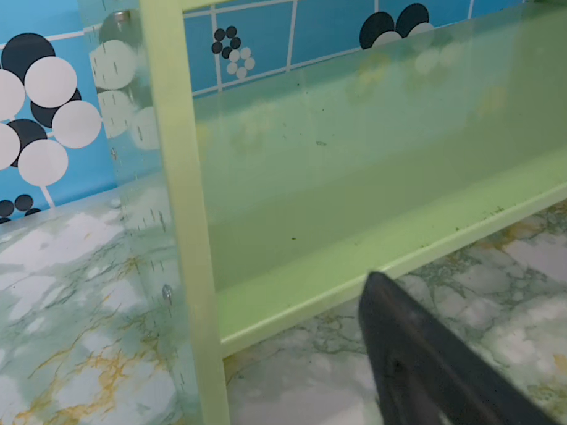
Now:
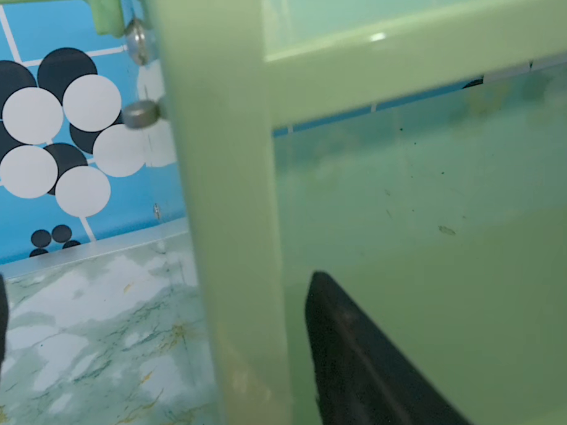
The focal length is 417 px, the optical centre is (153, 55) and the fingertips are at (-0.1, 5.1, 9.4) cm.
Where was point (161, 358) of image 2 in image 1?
[119, 282]
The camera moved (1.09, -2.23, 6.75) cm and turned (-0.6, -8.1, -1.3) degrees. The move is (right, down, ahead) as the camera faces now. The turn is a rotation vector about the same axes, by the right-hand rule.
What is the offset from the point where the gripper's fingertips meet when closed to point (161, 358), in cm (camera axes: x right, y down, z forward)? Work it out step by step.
Match in image 1: (119, 282)
Lens distortion: small
Corrected for the turn = (119, 282) rotated by (0.6, 8.1, 1.3) degrees = (173, 276)
Disparity in y = 276 - 358 = -82 px
Pixels from centre = 276 - 55 = 221 px
Depth = (focal length * move down - pixels from centre * move ahead) / disparity = (417 * (-2.23) - 221 * 6.75) / (-82) = (-929.91 - 1491.75) / (-82) = -2421.66 / (-82) = 29.5 cm
Right of the camera: about 0.5 cm
Down from the camera: about 20.2 cm
Offset = (right, down, depth) - fingertips = (0.5, 20.2, 29.5) - (-0.1, 5.1, 9.4) = (0.6, 15.1, 20.1) cm
Between the fingers? no
